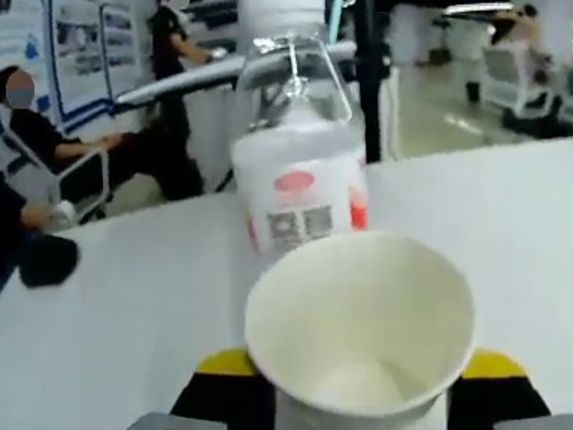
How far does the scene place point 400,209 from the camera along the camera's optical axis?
0.934 ft

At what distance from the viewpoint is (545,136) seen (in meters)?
1.93

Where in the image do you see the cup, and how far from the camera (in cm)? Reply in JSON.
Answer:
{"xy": [358, 336], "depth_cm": 12.4}

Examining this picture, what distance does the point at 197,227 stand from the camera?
316 mm

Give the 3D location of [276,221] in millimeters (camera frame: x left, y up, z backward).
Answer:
(4, -3, -123)

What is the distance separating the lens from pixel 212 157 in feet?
5.33

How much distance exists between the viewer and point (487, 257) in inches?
8.02

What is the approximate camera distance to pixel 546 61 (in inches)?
68.13

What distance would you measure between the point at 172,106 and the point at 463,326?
177.7 centimetres

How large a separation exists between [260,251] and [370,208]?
18.7 centimetres

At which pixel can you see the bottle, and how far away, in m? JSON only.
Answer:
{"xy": [294, 132], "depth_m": 0.109}

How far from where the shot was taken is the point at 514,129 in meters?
2.17

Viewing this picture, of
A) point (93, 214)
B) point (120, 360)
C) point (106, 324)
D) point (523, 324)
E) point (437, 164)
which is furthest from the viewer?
point (93, 214)

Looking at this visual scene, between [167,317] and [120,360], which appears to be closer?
[120,360]

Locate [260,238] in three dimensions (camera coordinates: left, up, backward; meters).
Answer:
(0.011, -0.009, -0.130)

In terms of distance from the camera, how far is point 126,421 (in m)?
0.14

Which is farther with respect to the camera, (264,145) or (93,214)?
(93,214)

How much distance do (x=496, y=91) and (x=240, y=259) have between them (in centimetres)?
263.3

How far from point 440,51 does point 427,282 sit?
5.37 metres
